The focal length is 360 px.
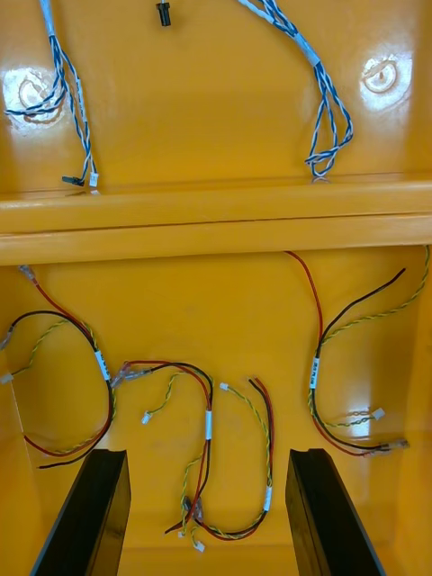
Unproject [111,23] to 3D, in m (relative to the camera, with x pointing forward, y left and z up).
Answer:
(0.201, 0.056, 0.151)

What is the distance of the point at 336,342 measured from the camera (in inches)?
10.06

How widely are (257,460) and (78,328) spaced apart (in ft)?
0.571

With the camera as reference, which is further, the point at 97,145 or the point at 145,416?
the point at 145,416

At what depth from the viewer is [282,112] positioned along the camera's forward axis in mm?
214

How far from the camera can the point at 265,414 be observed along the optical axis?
0.891ft

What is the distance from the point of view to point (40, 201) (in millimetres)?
170

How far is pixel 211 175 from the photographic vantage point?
0.225 meters

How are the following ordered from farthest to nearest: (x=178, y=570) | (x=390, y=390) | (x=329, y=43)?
(x=178, y=570), (x=390, y=390), (x=329, y=43)

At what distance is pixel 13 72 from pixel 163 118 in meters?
0.092

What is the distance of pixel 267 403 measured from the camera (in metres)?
0.269

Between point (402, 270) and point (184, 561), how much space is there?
0.298 m

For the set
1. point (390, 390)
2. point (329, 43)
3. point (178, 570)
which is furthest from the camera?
point (178, 570)

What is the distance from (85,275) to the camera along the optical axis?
243mm

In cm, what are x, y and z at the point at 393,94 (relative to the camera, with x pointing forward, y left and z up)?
(21.1, -11.2, 11.6)

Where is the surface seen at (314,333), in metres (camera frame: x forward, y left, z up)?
(0.254, -0.076, -0.033)

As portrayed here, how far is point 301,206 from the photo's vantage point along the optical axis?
0.167m

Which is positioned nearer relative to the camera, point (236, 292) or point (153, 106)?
point (153, 106)

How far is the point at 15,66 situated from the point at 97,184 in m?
0.080

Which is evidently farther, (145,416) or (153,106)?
(145,416)

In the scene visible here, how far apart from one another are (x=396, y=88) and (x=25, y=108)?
0.224m

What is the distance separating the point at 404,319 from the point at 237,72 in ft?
0.650

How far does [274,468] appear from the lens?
285 mm
